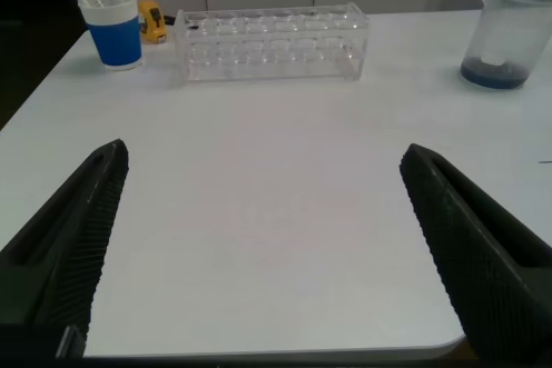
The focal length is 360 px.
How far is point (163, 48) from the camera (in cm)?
57.0
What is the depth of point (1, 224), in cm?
30.5
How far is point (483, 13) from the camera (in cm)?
41.2
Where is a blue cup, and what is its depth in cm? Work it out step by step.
Position in the image: (111, 19)
Endpoints: (94, 39), (138, 24)
Apparent size = sqrt((138 - 94)**2 + (39 - 24)**2) = 46 px
Physical size ~ 6.3 cm
Depth = focal length * physical size / apparent size = 360 * 6.3 / 46 = 49.3 cm
